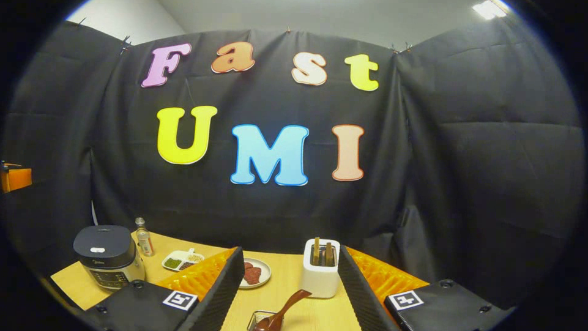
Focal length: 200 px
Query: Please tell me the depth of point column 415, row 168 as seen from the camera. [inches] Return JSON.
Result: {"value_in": 36.0}
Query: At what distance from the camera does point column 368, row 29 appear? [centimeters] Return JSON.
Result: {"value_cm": 105.9}
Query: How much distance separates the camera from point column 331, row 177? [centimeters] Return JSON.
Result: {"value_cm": 93.7}
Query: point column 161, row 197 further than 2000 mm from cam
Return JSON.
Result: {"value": false}
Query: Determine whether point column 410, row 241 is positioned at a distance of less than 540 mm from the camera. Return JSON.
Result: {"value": false}
